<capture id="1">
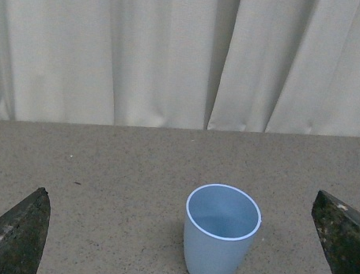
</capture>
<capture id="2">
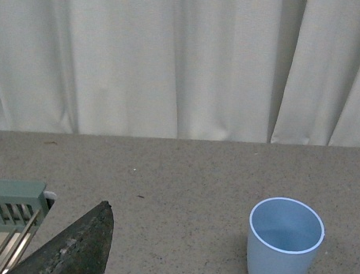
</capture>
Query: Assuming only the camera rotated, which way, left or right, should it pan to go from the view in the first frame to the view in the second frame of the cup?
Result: left
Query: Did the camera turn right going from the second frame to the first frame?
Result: yes
